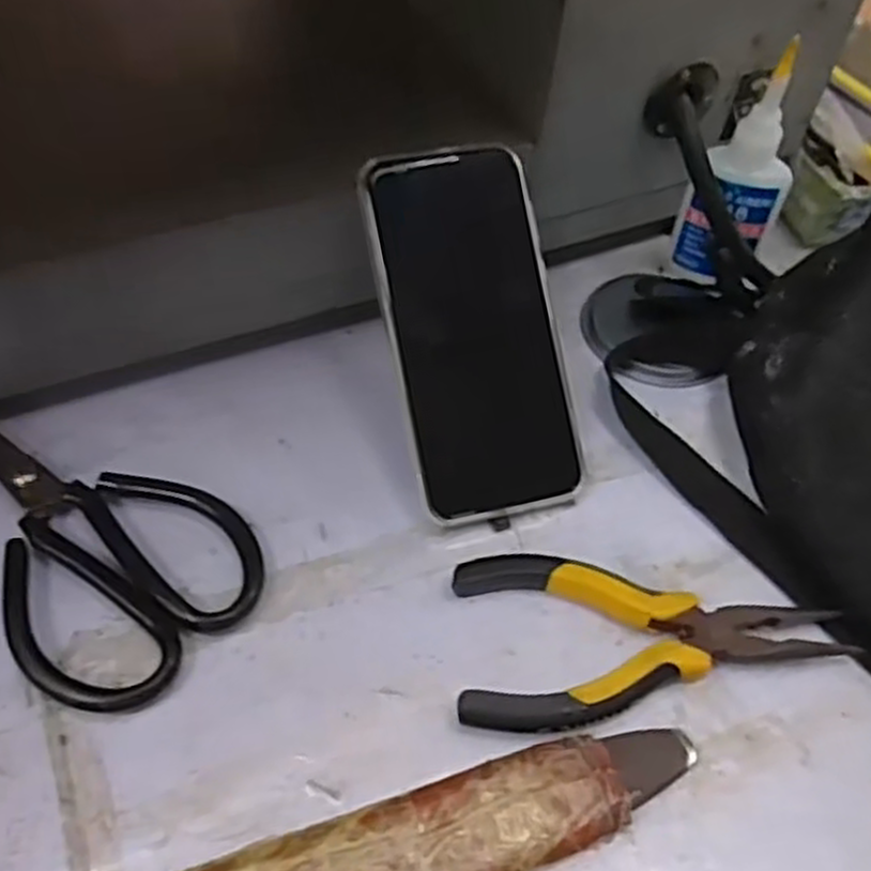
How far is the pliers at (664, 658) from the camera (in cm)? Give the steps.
Opposite edges: (454, 572), (859, 651)
Real span parallel to the image plane ≈ 16.4 cm
Apparent span = sqrt((859 - 454)^2 + (651 - 572)^2) = 413 px
Focal length ≈ 850 px
Depth = focal length * real span / apparent span = 850 * 16.4 / 413 = 33.8 cm
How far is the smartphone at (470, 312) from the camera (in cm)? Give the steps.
Opposite edges: (436, 151), (509, 516)
Real span parallel to the image plane ≈ 16.7 cm
Apparent span = sqrt((509 - 436)^2 + (516 - 151)^2) = 372 px
Depth = focal length * real span / apparent span = 850 * 16.7 / 372 = 38.2 cm
